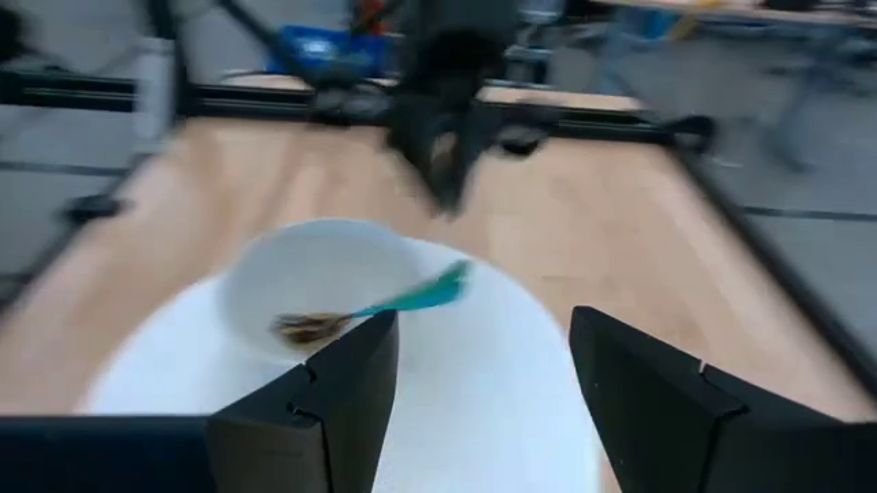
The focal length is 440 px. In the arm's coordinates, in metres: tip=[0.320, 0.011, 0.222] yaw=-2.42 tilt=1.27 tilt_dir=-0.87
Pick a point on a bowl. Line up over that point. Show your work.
Bowl: pixel (296, 269)
Where the gripper would land: below the image
Gap right in the image: about -0.121 m
Gap up in the image: about 0.202 m
Image right, in the arm's axes = (cos(yaw), sin(yaw)) = (cos(-2.42), sin(-2.42)) = (-0.751, -0.661)
Image up, in the arm's axes = (-sin(yaw), cos(yaw)) = (0.661, -0.751)
Move = gap right * image right + gap up * image up = -0.121 * (-0.751, -0.661) + 0.202 * (0.661, -0.751) = (0.224, -0.072) m
Goal = tip + move = (0.320, 0.011) + (0.224, -0.072) = (0.544, -0.061) m
Length of the move = sqrt(0.224^2 + (-0.072)^2) = 0.235 m
Lined up to begin with (within 0.02 m)? 0.235 >= 0.02, so no
